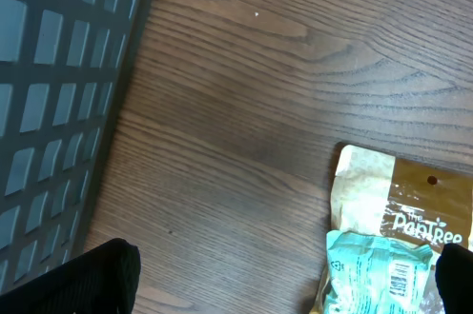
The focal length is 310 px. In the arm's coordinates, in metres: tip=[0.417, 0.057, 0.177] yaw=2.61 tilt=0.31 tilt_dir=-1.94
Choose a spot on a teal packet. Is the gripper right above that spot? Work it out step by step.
Teal packet: at (379, 269)
Going straight down, the gripper lands at: (293, 155)
Error right in the image: about 0.068 m
Error up in the image: about -0.080 m
Image right, in the arm's axes = (cos(yaw), sin(yaw)) = (cos(2.61), sin(2.61)) = (-0.862, 0.507)
Image up, in the arm's axes = (-sin(yaw), cos(yaw)) = (-0.507, -0.862)
Move = error right * image right + error up * image up = 0.068 * (-0.862, 0.507) + (-0.080) * (-0.507, -0.862) = (-0.018, 0.103) m
New position = tip + move = (0.417, 0.057) + (-0.018, 0.103) = (0.399, 0.160) m
Distance to move = sqrt((-0.018)^2 + 0.103^2) = 0.105 m
Lined up (within 0.02 m)? 0.105 >= 0.02, so no
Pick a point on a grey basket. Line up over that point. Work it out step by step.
Grey basket: at (56, 33)
Going straight down, the gripper lands at: (293, 155)
Error right in the image: about -0.114 m
Error up in the image: about 0.080 m
Image right, in the arm's axes = (cos(yaw), sin(yaw)) = (cos(2.61), sin(2.61)) = (-0.862, 0.507)
Image up, in the arm's axes = (-sin(yaw), cos(yaw)) = (-0.507, -0.862)
Move = error right * image right + error up * image up = -0.114 * (-0.862, 0.507) + 0.080 * (-0.507, -0.862) = (0.058, -0.127) m
New position = tip + move = (0.417, 0.057) + (0.058, -0.127) = (0.475, -0.070) m
Distance to move = sqrt(0.058^2 + (-0.127)^2) = 0.140 m
Lined up already (within 0.02 m)? 0.140 >= 0.02, so no
